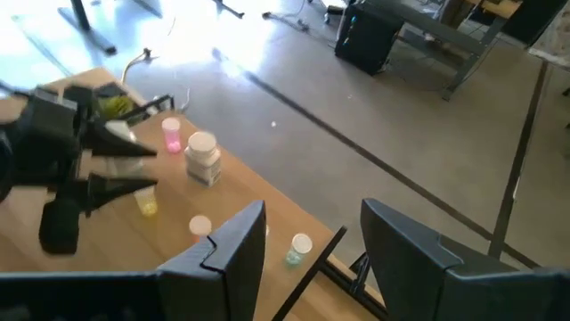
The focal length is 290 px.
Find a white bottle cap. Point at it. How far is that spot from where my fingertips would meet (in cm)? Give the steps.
Where the fingertips would meet: pixel (318, 211), depth ≈ 10.9 cm
White bottle cap: pixel (202, 139), depth ≈ 42.6 cm
Forward = object depth − fingertip depth = 42.6 − 10.9 = 31.7 cm
Right of the fingertips ≈ -13.9 cm
Down from the fingertips ≈ -5.1 cm
Distance = √(forward² + right² + down²) = √(31.7² + (-13.9)² + (-5.1)²) = 35.0 cm
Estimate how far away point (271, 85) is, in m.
2.398
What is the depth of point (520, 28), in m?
3.223
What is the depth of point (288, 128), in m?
2.096
